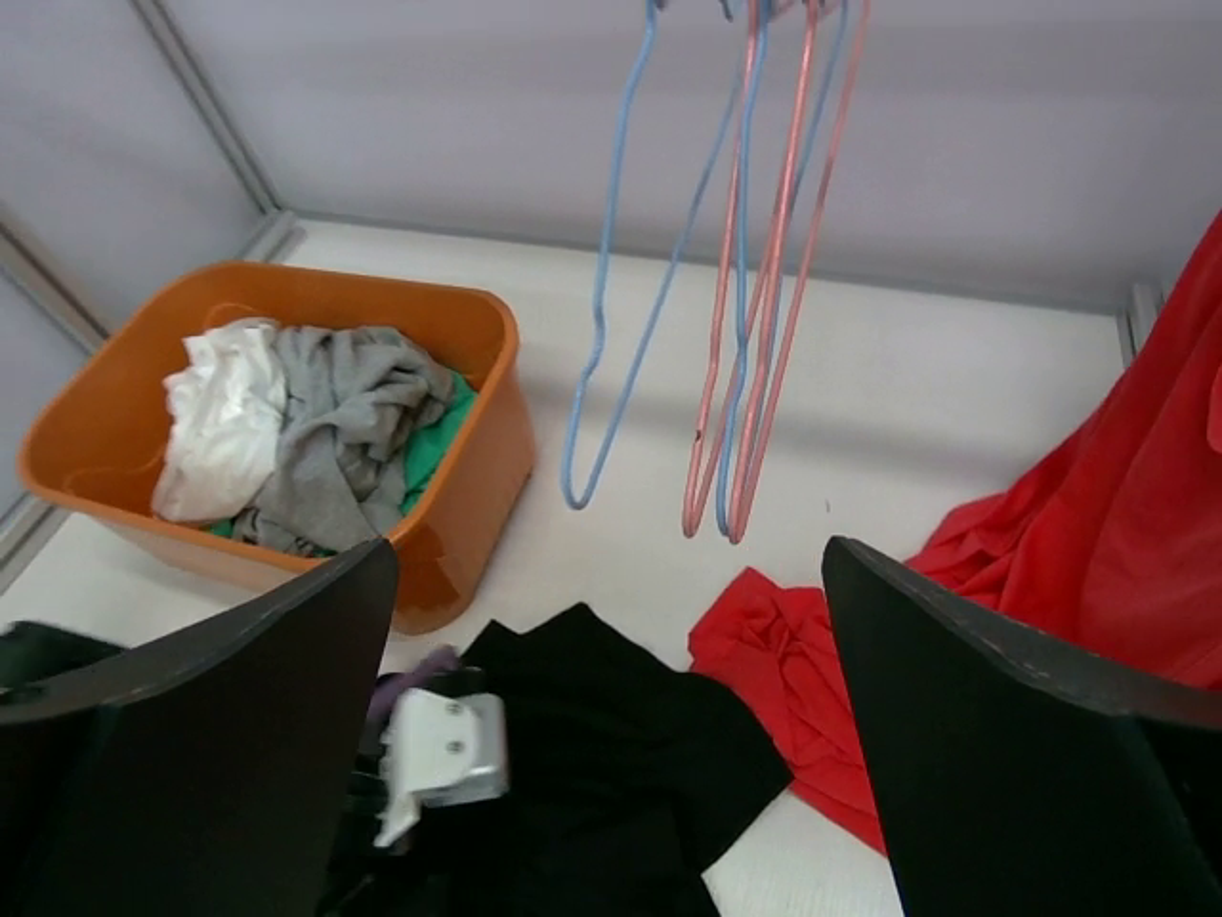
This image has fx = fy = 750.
In a left-to-right mirrored copy of this picture, which half holds the part of the red garment seen at 1096,553: right or left? left
In photo terms, if a rope tied to the red garment seen at 1096,553 is pulled rightwards, does the red garment seen at 1096,553 move away from the centre or toward the centre? away from the centre
